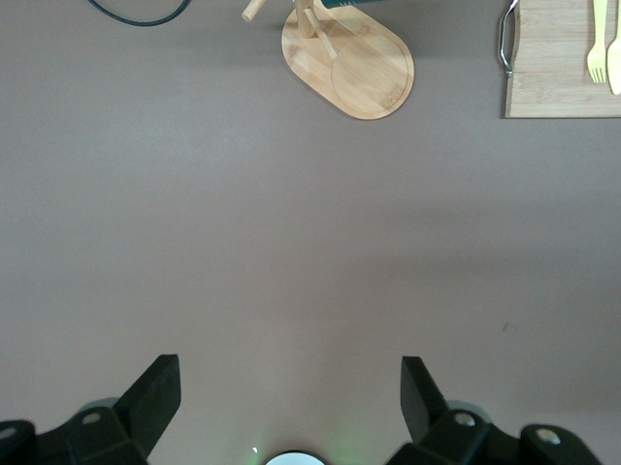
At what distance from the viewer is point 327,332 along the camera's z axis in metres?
0.67

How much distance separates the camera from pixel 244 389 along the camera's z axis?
0.69 metres

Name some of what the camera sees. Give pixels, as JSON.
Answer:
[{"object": "cup", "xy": [346, 0]}]

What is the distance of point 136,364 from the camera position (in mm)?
688

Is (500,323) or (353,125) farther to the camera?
(500,323)

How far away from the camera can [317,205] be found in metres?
0.63

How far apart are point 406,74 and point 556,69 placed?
9.01 inches

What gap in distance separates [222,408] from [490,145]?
664 mm

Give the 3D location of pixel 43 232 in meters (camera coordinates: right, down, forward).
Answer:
(-0.468, -0.008, 0.645)

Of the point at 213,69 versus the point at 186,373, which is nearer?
the point at 213,69

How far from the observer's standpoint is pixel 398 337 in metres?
0.67

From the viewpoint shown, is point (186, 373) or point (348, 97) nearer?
point (348, 97)

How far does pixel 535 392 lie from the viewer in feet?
2.25

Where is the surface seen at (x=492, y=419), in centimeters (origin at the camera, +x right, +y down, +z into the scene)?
(33.5, 34.4, 69.8)

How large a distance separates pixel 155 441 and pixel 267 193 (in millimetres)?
521

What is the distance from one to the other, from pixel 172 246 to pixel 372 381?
1.416ft

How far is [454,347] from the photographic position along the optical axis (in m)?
0.67

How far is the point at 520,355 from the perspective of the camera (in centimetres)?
67.4
